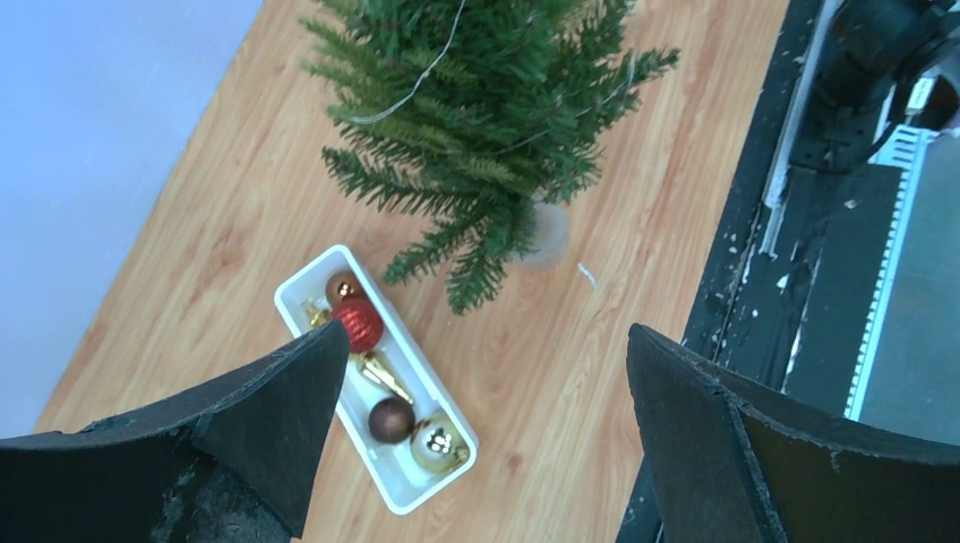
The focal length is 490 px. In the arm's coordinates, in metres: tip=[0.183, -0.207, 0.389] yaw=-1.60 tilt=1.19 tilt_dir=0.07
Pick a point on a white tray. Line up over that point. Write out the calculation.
White tray: at (408, 485)
Where the gripper would land: (568, 395)
Error right in the picture ≈ -0.158 m
Error up in the picture ≈ -0.089 m
Picture right, in the arm's axes = (cos(yaw), sin(yaw)) = (cos(-1.60), sin(-1.60)) = (-0.029, -1.000)
Picture up, in the arm's axes = (-sin(yaw), cos(yaw)) = (1.000, -0.029)
Move = error right × picture right + error up × picture up = -0.158 × (-0.029, -1.000) + (-0.089) × (1.000, -0.029) = (-0.084, 0.161) m
Target = tip + move = (0.183, -0.207) + (-0.084, 0.161) = (0.099, -0.046) m
Distance to move = √((-0.084)² + 0.161²) = 0.182 m
Lined up before moving (within 0.02 m)? 0.182 ≥ 0.02, so no
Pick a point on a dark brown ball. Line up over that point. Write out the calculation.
Dark brown ball: at (391, 421)
Where the gripper would land: (568, 395)
Error right in the picture ≈ -0.172 m
Error up in the picture ≈ -0.027 m
Picture right, in the arm's axes = (cos(yaw), sin(yaw)) = (cos(-1.60), sin(-1.60)) = (-0.029, -1.000)
Picture up, in the arm's axes = (-sin(yaw), cos(yaw)) = (1.000, -0.029)
Move = error right × picture right + error up × picture up = -0.172 × (-0.029, -1.000) + (-0.027) × (1.000, -0.029) = (-0.022, 0.173) m
Target = tip + move = (0.183, -0.207) + (-0.022, 0.173) = (0.161, -0.034) m
Distance to move = √((-0.022)² + 0.173²) = 0.174 m
Lined up before moving (within 0.02 m)? 0.174 ≥ 0.02, so no
